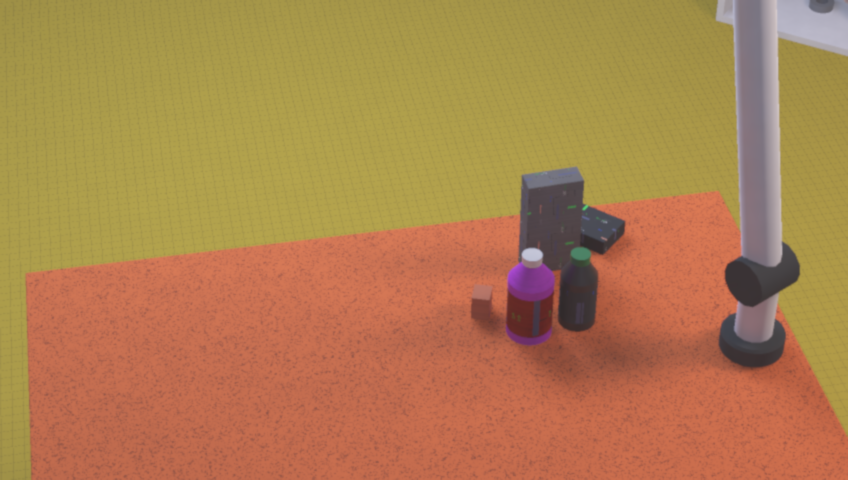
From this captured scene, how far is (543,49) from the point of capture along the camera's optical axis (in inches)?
178.34

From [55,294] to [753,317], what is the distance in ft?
3.505

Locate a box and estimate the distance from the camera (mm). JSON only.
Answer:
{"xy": [600, 230], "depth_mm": 2883}

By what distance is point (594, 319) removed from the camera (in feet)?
8.999

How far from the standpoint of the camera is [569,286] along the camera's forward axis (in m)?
2.685

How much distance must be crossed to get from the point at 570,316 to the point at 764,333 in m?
0.289

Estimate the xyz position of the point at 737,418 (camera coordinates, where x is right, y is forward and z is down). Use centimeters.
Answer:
(45.0, 259.0, 25.6)

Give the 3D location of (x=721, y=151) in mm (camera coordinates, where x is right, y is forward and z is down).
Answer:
(691, 4191, -206)

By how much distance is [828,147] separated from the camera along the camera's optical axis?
165.48 inches

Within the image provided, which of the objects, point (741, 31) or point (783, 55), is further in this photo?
point (783, 55)

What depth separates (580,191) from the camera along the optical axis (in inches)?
108.59

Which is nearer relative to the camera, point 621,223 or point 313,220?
point 621,223

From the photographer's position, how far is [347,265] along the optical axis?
2.859 meters

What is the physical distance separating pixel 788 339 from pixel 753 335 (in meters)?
0.093

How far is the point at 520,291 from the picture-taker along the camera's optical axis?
8.698 ft

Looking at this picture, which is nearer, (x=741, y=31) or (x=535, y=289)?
(x=741, y=31)

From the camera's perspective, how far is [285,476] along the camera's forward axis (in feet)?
8.208

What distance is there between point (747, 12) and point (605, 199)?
1678 millimetres
